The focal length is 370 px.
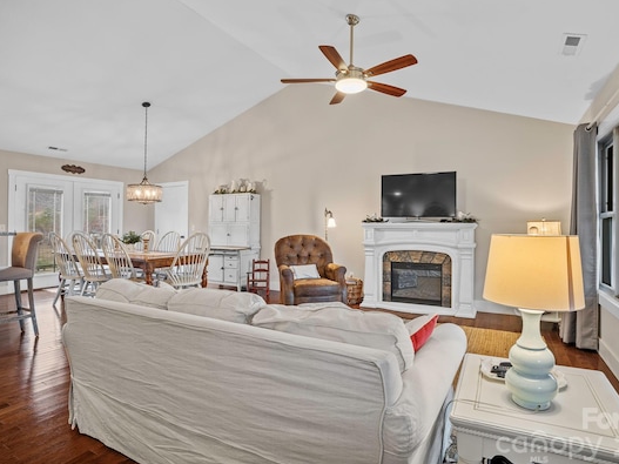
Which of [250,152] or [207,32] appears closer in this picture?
[207,32]

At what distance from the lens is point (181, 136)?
717 cm

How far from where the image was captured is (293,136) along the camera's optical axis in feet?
21.1

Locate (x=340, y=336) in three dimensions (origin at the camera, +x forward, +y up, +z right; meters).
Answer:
(1.33, -0.37, 0.11)

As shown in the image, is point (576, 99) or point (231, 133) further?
point (231, 133)

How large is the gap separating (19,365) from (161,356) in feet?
7.55

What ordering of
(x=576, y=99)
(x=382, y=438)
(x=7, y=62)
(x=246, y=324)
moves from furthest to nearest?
1. (x=7, y=62)
2. (x=576, y=99)
3. (x=246, y=324)
4. (x=382, y=438)

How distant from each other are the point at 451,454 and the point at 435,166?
14.0ft

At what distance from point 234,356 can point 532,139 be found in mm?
4794

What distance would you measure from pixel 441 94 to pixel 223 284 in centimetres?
478

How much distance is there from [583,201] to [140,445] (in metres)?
4.01

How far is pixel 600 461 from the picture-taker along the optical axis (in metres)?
1.06

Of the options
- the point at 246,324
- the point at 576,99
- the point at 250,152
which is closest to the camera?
the point at 246,324

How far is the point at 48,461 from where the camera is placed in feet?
6.25

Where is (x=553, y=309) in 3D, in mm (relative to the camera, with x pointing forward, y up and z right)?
(1193, -257, 810)

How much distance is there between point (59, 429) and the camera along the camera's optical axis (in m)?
2.18

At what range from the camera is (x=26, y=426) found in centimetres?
222

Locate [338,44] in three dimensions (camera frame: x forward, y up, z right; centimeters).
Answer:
(372, 191, 30)

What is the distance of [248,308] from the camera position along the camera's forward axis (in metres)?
1.60

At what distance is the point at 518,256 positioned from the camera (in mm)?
1265

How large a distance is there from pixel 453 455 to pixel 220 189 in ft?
20.0

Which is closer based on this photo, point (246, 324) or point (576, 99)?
point (246, 324)

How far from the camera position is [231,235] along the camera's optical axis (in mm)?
6819
